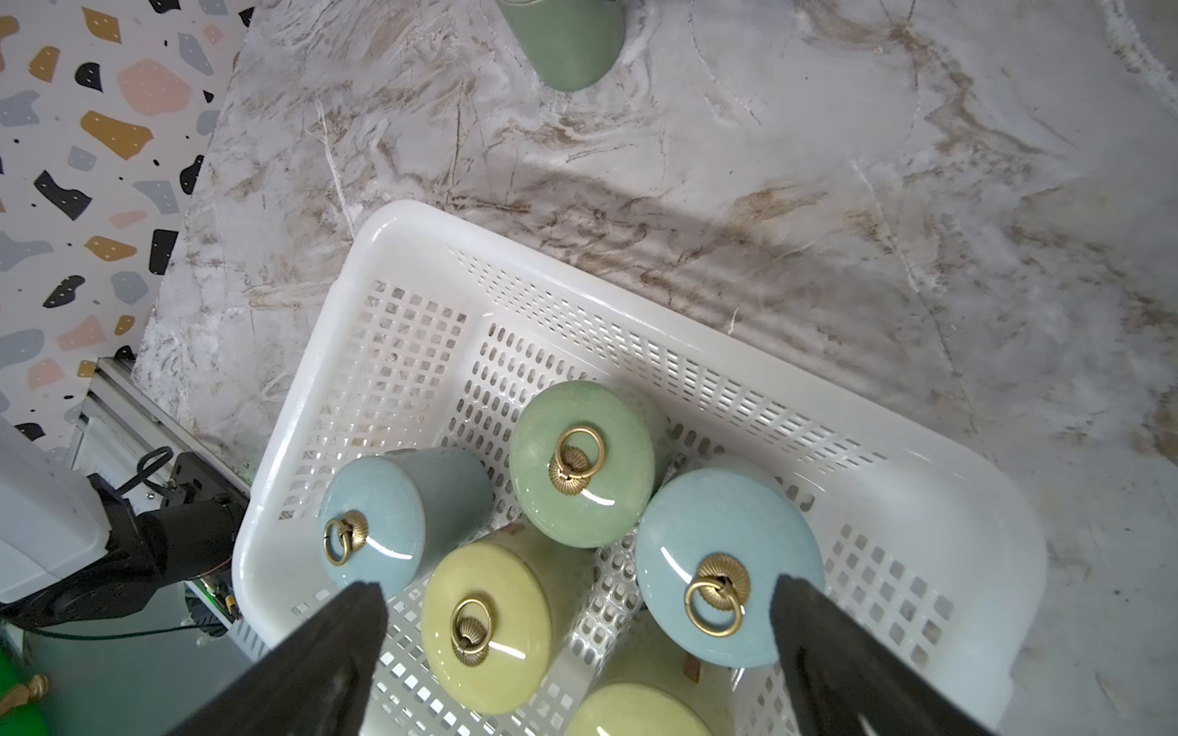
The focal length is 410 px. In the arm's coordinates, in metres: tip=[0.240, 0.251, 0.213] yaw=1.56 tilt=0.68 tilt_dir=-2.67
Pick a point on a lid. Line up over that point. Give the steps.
Lid: at (591, 517)
Spot straight below the gripper: (661, 513)
Gap right in the picture: about -0.034 m
Gap up in the picture: about -0.004 m
Picture right, in the arm's axes = (cos(yaw), sin(yaw)) = (cos(1.56), sin(1.56)) = (0.011, 1.000)
Picture up, in the arm's axes = (-sin(yaw), cos(yaw)) = (-1.000, 0.011)
Move = gap right * picture right + gap up * picture up = -0.034 * (0.011, 1.000) + (-0.004) * (-1.000, 0.011) = (0.004, -0.034) m
New position = tip + move = (0.240, 0.251) + (0.004, -0.034) = (0.244, 0.217) m
Length of the move = sqrt(0.004^2 + (-0.034)^2) = 0.034 m
Lined up before moving (within 0.02 m)? 0.034 >= 0.02, so no
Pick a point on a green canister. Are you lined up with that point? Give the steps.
Green canister: at (570, 34)
Spot straight below the gripper: (661, 513)
Gap right in the picture: about -0.062 m
Gap up in the picture: about 0.282 m
Picture right, in the arm's axes = (cos(yaw), sin(yaw)) = (cos(1.56), sin(1.56)) = (0.011, 1.000)
Picture up, in the arm's axes = (-sin(yaw), cos(yaw)) = (-1.000, 0.011)
Move = gap right * picture right + gap up * picture up = -0.062 * (0.011, 1.000) + 0.282 * (-1.000, 0.011) = (-0.283, -0.059) m
New position = tip + move = (0.240, 0.251) + (-0.283, -0.059) = (-0.043, 0.192) m
Length of the move = sqrt((-0.283)^2 + (-0.059)^2) = 0.289 m
Lined up (within 0.02 m)? 0.289 >= 0.02, so no
